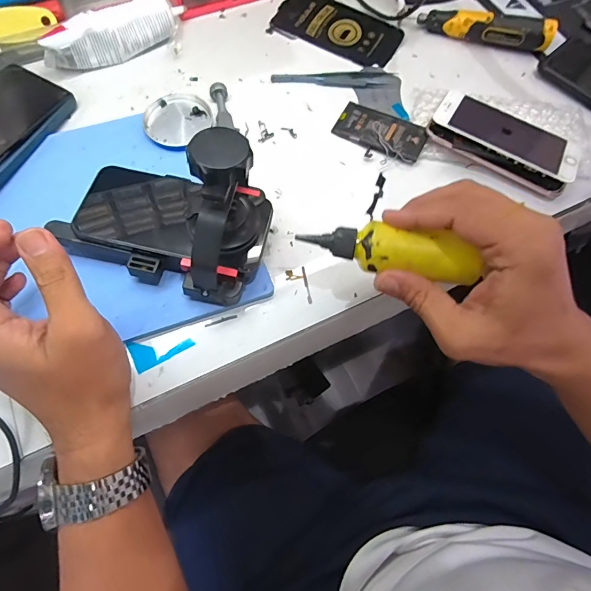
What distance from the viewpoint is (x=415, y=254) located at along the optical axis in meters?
0.260

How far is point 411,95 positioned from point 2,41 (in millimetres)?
417

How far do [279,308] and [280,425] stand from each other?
75.8 cm

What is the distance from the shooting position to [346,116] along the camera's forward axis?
15.72 inches

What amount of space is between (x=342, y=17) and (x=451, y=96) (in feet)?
0.564

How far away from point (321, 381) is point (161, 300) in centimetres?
81.0

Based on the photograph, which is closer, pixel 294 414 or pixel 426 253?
pixel 426 253

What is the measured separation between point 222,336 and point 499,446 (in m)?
0.369

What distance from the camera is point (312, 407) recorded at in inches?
41.29

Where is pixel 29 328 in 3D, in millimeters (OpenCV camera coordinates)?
(-149, 18, 214)

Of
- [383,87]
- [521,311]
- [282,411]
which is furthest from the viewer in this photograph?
[282,411]

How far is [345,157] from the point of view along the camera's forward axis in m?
0.383

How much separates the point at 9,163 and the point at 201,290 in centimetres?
21.9

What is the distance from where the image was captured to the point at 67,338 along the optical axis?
0.210 meters

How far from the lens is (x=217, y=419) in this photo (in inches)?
18.70

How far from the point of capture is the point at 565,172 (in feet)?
1.191

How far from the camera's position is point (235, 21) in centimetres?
44.8

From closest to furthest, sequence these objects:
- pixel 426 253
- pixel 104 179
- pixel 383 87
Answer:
pixel 426 253 < pixel 104 179 < pixel 383 87

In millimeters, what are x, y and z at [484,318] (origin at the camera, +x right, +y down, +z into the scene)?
(109, 13, 233)

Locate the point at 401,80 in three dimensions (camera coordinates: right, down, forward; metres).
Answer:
(0.112, -0.229, 0.425)

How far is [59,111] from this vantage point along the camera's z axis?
0.372 meters

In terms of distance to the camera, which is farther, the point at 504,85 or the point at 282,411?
the point at 282,411

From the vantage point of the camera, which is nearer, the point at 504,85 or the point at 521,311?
the point at 521,311
